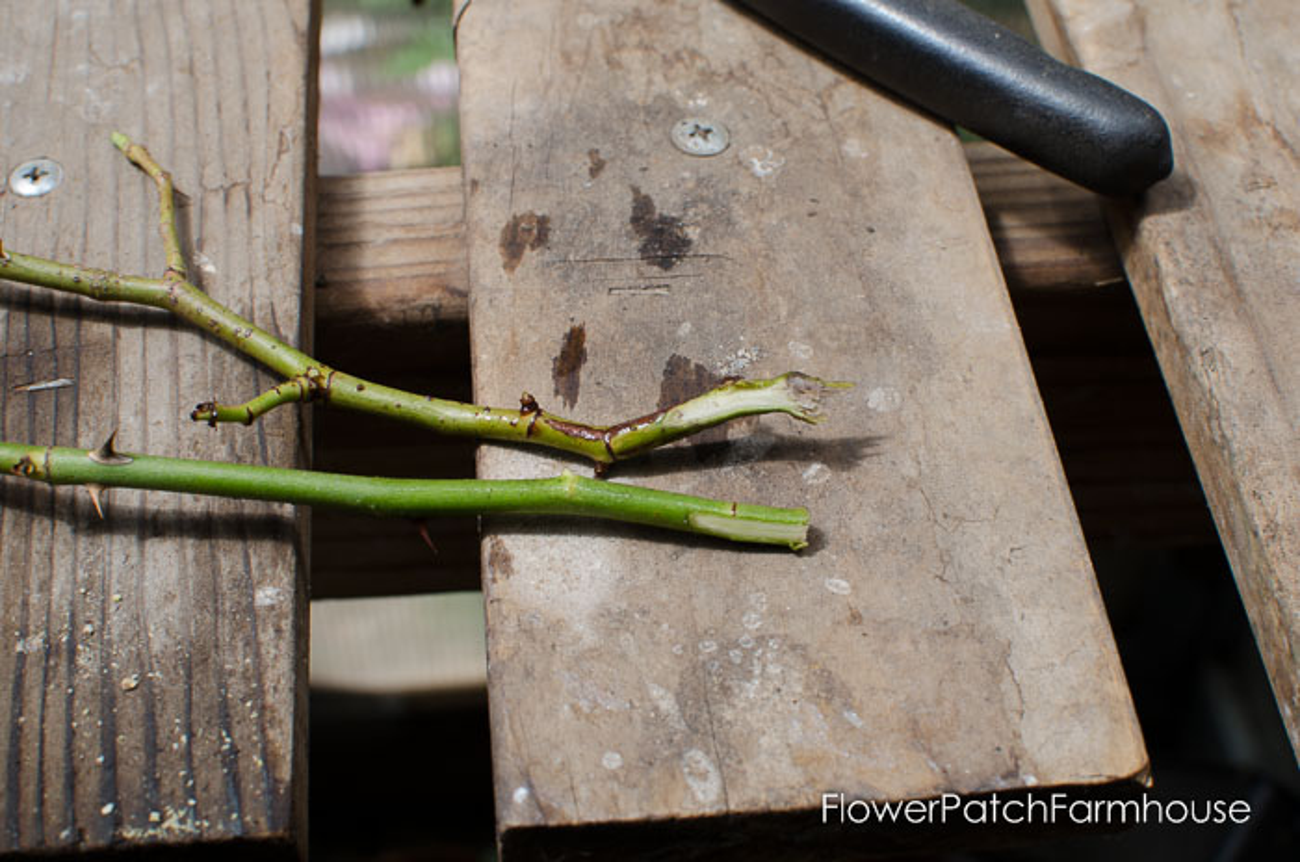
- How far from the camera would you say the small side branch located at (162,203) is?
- roughly 28.8 centimetres
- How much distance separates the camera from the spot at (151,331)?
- roughly 28.1 centimetres
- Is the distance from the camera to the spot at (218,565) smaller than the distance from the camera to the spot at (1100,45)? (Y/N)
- Y
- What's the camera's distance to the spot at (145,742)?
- roughly 24.4 centimetres
